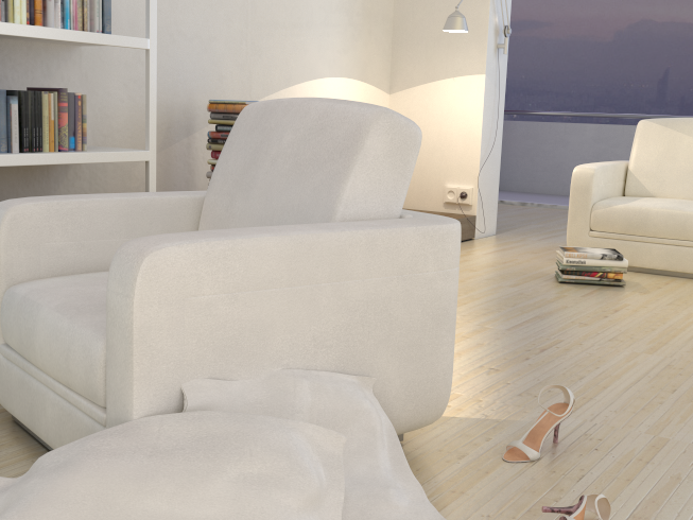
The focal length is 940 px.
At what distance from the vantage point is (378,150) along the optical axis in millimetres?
2232

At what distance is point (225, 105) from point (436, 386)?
2.67 m

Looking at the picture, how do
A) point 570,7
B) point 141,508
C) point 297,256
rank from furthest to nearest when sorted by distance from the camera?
point 570,7
point 297,256
point 141,508

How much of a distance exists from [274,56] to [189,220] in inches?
116

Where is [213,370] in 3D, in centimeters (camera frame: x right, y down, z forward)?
(-27, 22, 187)

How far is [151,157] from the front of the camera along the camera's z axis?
13.1 feet

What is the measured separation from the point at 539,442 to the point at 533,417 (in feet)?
0.87

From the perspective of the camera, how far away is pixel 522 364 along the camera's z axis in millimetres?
3213

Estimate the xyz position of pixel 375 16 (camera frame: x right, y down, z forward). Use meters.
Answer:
(0.19, -1.62, 6.30)

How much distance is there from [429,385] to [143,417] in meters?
0.76

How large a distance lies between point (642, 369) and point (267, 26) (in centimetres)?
307

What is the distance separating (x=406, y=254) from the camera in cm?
215

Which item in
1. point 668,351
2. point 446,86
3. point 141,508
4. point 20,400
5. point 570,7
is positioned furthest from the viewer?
point 570,7

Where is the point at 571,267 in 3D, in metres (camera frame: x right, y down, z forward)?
(1.13, 0.04, 4.79)

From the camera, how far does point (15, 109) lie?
3438 millimetres

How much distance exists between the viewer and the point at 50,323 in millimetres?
2068

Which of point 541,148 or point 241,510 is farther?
point 541,148

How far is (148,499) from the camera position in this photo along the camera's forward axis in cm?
162

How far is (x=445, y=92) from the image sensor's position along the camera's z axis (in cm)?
635

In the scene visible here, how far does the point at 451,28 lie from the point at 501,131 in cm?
117

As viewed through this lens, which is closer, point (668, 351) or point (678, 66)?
point (668, 351)

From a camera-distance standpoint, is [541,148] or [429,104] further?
[541,148]

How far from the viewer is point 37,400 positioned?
7.16 ft
